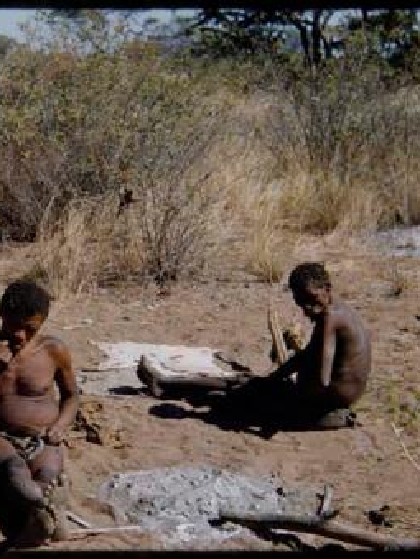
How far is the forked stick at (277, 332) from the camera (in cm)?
699.6
